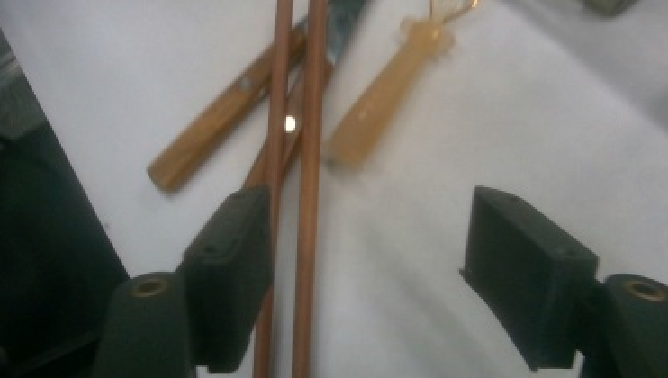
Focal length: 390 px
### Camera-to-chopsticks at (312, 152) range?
approx. 17.2 cm

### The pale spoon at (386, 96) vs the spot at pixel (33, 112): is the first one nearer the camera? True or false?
true

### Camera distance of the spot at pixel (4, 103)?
approx. 107.1 cm

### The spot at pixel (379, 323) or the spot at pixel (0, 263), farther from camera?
the spot at pixel (0, 263)

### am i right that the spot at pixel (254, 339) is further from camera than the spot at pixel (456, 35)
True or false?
false

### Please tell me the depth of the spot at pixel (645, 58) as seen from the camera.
approx. 17.2 cm

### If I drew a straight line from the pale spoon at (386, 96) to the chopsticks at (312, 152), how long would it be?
approx. 4.0 cm

